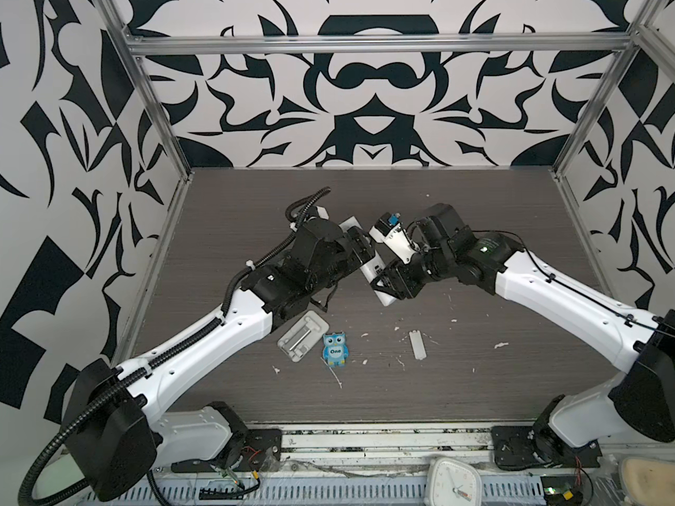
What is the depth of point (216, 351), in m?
0.486
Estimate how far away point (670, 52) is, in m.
0.832
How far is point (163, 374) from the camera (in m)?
0.433
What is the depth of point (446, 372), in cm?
85.0
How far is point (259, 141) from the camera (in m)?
1.194
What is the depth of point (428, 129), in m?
1.163
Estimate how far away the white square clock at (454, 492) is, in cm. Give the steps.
Actual size ≈ 9.8 cm
Edges: (426, 487), (482, 496)
Apparent size = √((482 − 426)² + (496 − 487)²) = 57 px
Focal length ≈ 400 px
Distance = focal length × actual size / apparent size = 400 × 9.8 / 57 = 68.8 cm
